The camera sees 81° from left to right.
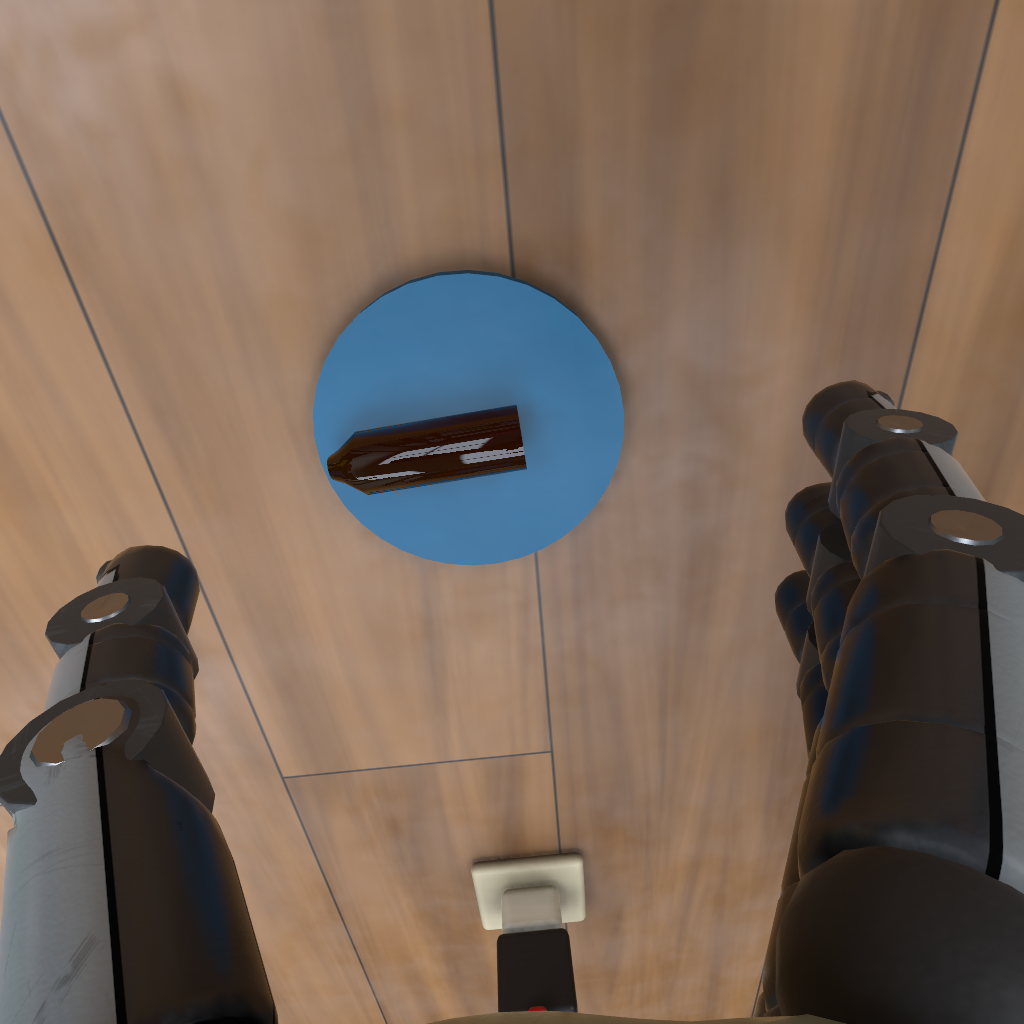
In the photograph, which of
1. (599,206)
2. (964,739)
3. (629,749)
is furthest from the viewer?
(629,749)

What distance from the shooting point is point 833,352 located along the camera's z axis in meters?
0.213

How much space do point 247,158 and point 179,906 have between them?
0.189 meters

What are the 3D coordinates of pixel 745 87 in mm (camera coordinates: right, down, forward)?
(68, -123, 173)

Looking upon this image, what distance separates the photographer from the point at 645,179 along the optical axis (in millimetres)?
184

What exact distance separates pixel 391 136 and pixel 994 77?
17.7 cm

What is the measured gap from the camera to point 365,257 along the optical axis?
0.191 metres

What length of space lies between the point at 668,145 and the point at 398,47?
8.2 centimetres

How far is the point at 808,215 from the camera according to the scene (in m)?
0.191

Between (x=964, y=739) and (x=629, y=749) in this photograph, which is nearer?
(x=964, y=739)

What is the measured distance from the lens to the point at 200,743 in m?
0.295

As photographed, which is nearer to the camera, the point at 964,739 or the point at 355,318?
the point at 964,739

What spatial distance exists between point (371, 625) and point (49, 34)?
0.704ft

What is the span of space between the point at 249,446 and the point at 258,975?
0.187 metres

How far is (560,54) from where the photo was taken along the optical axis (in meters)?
0.168

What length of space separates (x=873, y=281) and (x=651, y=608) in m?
0.149

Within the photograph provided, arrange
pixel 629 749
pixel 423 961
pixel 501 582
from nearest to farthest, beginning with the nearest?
pixel 501 582, pixel 629 749, pixel 423 961

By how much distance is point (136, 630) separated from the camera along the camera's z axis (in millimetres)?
104

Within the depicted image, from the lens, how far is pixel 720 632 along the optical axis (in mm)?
275

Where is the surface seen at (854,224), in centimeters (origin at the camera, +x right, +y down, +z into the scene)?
(11.0, -9.2, 19.3)

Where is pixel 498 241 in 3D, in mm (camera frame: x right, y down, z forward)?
(-4, -86, 190)

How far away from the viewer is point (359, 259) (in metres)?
0.191

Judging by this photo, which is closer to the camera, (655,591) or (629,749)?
(655,591)
